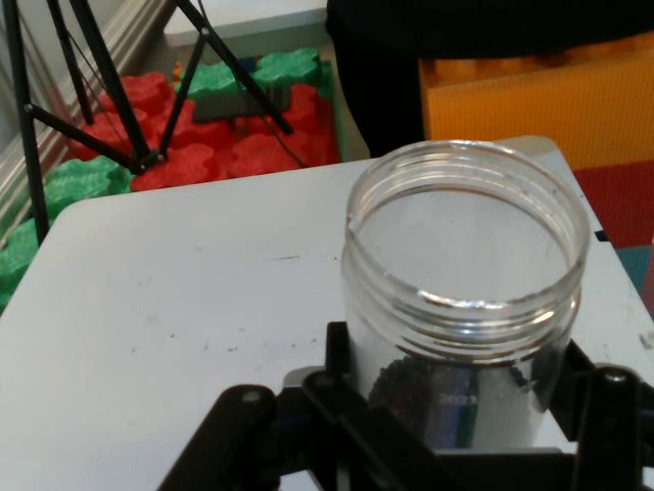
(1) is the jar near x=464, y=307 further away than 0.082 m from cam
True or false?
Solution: true
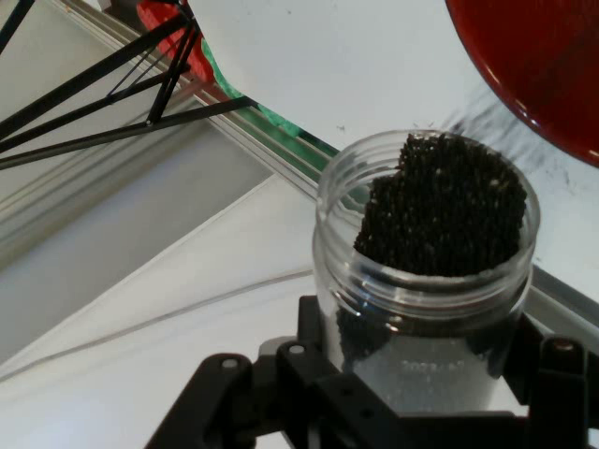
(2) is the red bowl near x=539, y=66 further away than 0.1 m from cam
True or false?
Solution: true
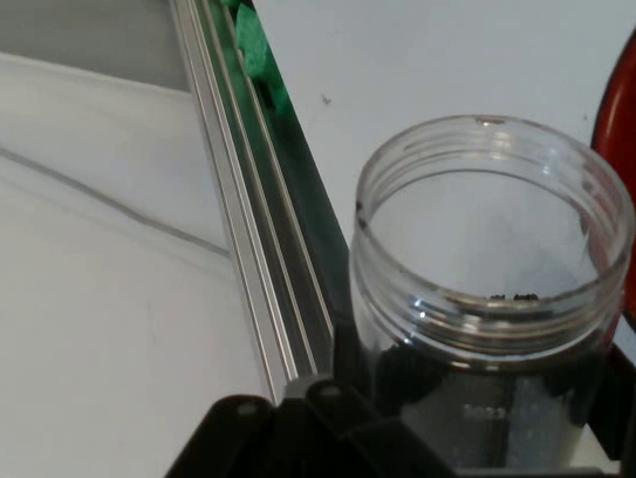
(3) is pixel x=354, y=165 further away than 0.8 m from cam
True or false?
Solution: false
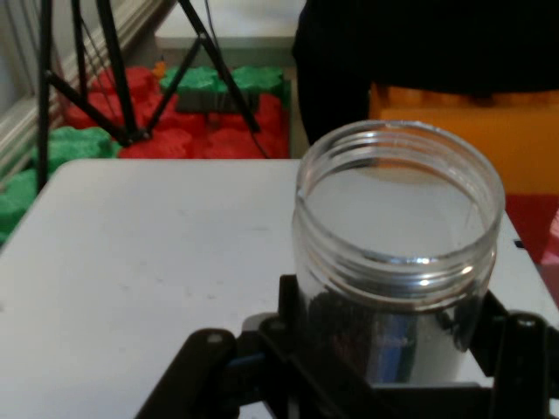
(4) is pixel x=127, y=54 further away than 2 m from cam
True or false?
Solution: false
